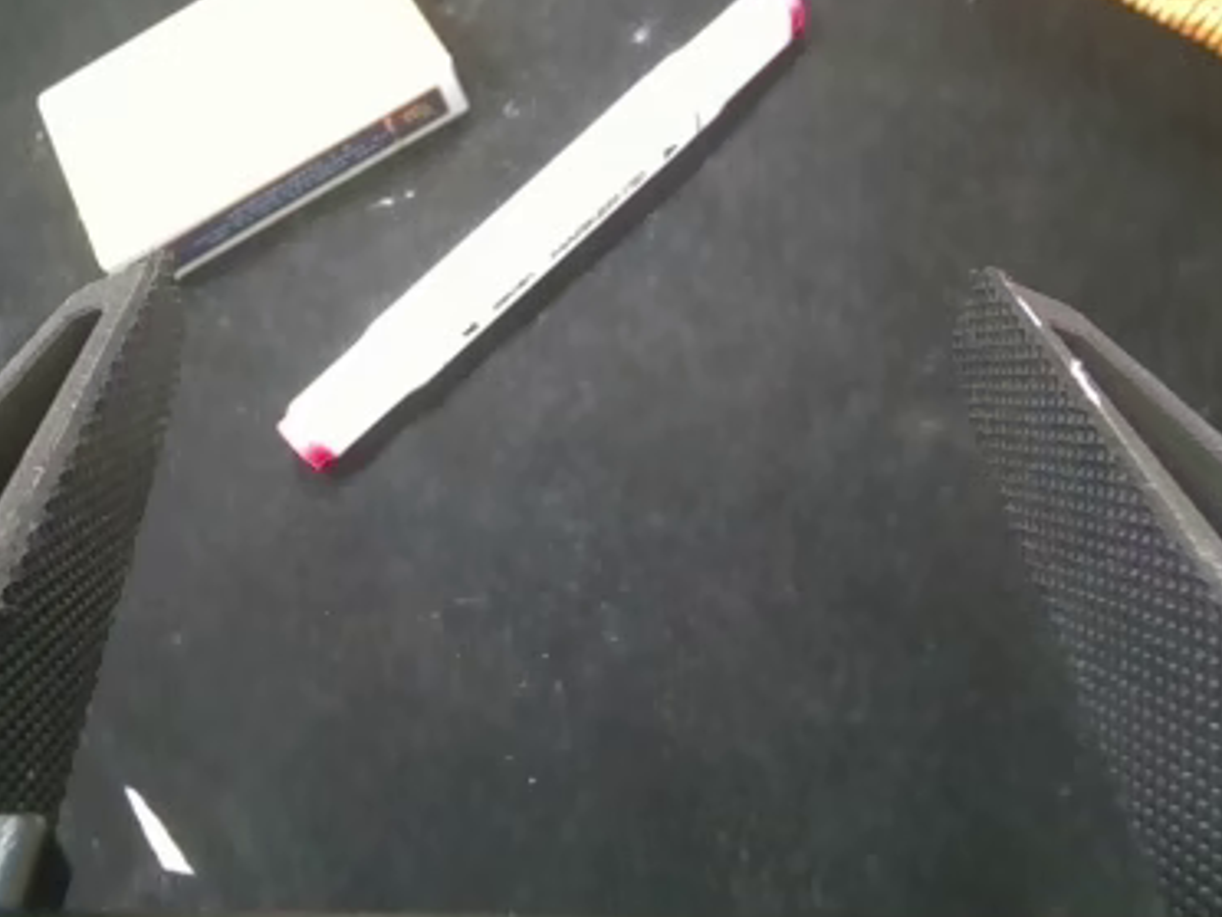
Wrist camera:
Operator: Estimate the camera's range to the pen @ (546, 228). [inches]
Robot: 9.1 inches
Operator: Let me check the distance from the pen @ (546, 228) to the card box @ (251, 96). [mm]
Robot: 83 millimeters
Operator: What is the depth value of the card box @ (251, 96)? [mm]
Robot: 259 millimeters
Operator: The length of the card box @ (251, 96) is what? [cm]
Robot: 9.4 centimeters
